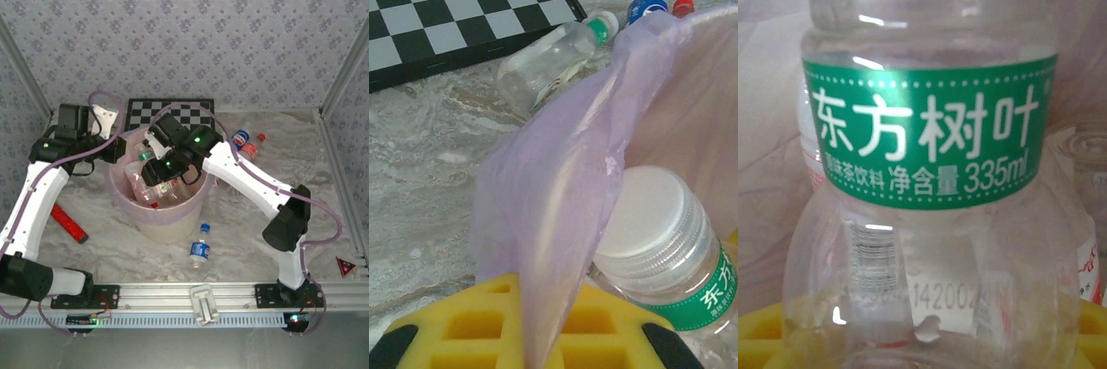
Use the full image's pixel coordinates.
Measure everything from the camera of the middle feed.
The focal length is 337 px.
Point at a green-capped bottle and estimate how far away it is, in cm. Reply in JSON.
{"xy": [550, 66], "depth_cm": 41.2}
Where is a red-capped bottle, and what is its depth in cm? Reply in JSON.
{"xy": [683, 4], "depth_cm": 51.5}
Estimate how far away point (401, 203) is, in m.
0.37
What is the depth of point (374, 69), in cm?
37.2
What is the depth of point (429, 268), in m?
0.35
